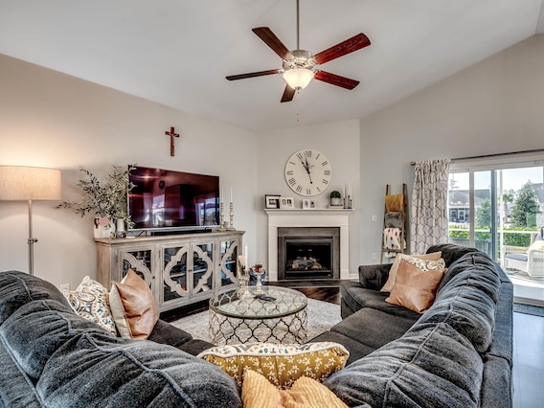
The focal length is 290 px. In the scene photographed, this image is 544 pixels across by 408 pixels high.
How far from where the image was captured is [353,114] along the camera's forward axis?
5.07 metres

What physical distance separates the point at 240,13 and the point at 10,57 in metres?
2.18

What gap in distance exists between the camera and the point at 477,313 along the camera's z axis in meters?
1.14

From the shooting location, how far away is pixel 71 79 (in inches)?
123

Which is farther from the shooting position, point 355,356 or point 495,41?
point 495,41

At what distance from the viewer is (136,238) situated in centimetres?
327

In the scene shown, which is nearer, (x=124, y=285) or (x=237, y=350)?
(x=237, y=350)

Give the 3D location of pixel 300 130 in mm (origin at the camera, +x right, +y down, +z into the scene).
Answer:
(524, -1355, 5384)

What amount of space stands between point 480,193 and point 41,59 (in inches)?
220

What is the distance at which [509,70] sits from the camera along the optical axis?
3953 millimetres

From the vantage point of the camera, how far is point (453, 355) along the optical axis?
0.85m

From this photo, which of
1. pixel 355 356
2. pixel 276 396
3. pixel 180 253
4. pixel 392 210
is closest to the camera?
pixel 276 396

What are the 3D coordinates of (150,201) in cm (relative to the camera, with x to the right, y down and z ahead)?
(-148, -3, 359)

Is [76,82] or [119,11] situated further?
[76,82]

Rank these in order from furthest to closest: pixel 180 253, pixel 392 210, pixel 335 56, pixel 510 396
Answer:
pixel 392 210
pixel 180 253
pixel 335 56
pixel 510 396

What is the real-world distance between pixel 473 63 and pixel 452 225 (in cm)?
239

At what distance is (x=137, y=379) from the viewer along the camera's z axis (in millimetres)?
631

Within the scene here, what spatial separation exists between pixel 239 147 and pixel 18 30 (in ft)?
10.4

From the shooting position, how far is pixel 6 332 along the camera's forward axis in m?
1.02

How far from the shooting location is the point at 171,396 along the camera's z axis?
584 mm

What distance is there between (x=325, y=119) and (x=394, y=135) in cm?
121

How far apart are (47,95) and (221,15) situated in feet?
6.40

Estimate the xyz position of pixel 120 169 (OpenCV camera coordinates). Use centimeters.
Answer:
(-183, -42, 353)
